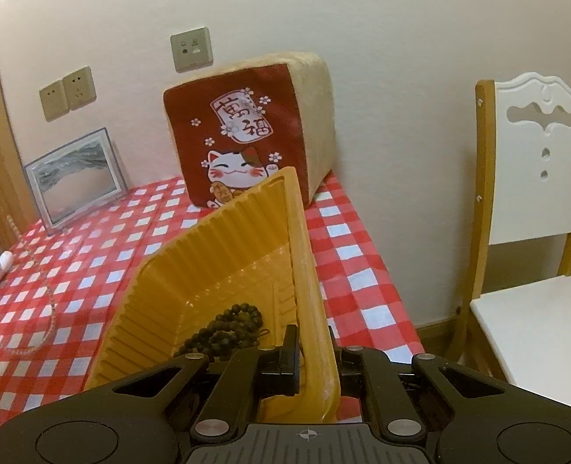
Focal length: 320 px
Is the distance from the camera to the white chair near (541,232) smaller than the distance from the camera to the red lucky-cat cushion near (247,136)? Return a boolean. false
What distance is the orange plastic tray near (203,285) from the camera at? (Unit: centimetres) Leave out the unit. 32.1
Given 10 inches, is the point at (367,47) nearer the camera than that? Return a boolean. false
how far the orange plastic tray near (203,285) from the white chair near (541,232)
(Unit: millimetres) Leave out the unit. 776
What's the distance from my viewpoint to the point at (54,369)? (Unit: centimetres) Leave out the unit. 28.5
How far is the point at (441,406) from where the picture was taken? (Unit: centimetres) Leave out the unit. 6.0
